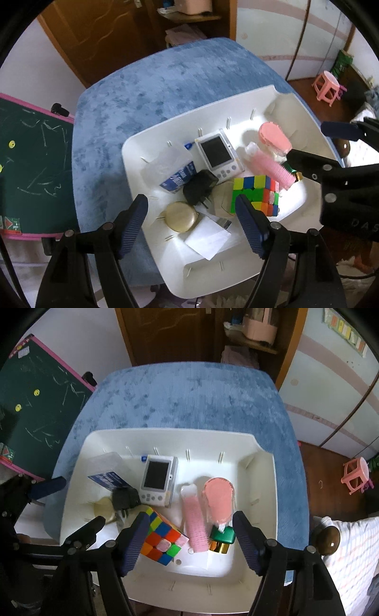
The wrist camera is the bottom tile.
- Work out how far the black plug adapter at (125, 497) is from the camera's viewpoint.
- 210 mm.
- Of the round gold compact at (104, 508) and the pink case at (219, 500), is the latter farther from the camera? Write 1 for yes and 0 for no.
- 0
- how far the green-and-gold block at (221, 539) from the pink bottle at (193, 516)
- 50 mm.
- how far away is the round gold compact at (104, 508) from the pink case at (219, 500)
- 197 mm.
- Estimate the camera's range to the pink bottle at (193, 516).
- 195 mm.
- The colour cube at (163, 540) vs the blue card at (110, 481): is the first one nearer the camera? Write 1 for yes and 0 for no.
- 1
